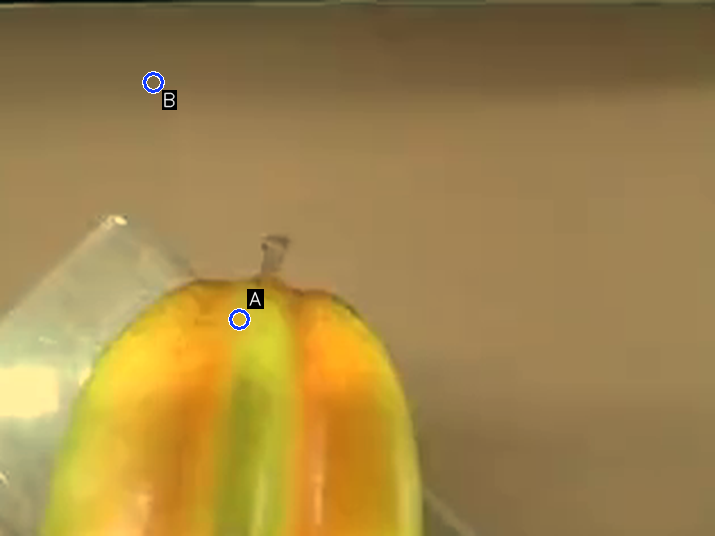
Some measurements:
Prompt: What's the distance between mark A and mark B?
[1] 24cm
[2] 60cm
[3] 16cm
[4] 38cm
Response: [1]

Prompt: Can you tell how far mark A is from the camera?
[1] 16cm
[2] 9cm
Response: [1]

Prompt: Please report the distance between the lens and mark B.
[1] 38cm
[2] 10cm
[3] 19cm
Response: [1]

